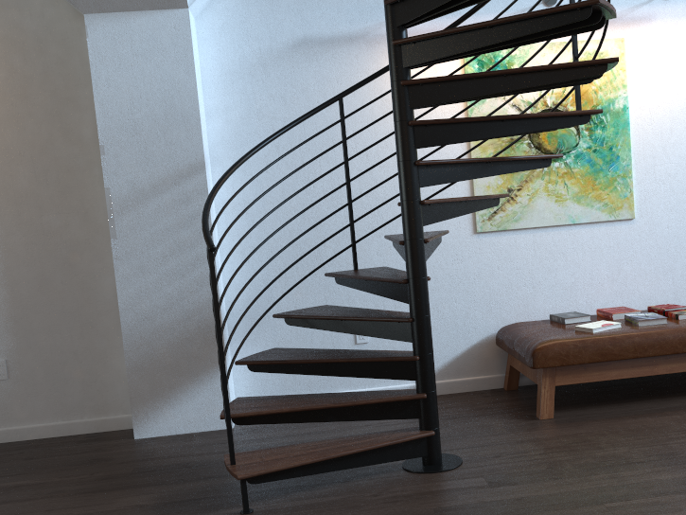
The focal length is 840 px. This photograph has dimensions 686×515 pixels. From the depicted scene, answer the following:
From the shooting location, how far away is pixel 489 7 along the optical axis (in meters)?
5.47

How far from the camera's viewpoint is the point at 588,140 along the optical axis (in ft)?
18.2

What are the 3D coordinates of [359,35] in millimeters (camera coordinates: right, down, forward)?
(107, -1418, 5438)

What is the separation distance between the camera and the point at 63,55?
5.36 meters

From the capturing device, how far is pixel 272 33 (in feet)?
17.8

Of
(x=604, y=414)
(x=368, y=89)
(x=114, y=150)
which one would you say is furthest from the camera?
(x=368, y=89)

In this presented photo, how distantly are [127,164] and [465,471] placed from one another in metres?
2.70

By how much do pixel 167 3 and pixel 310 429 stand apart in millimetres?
2642

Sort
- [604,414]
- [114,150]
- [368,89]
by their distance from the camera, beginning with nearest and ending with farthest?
[604,414], [114,150], [368,89]

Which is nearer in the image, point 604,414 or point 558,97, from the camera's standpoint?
point 604,414

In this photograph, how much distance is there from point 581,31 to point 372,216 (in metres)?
2.12

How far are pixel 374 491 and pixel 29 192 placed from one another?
9.88 feet

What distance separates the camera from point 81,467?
469cm

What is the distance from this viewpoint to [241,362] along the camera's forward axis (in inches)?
172

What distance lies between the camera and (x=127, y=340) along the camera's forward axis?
517 centimetres

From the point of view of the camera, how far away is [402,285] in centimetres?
413

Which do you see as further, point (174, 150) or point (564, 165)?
point (564, 165)

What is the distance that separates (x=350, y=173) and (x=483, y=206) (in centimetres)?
117

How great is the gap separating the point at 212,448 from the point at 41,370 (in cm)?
138

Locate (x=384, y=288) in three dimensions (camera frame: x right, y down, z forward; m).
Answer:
(0.22, 0.16, 4.32)

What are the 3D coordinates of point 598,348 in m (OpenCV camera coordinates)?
(1.46, 0.52, 4.69)

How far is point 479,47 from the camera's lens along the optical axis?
12.2 feet

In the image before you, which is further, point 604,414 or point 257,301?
point 257,301
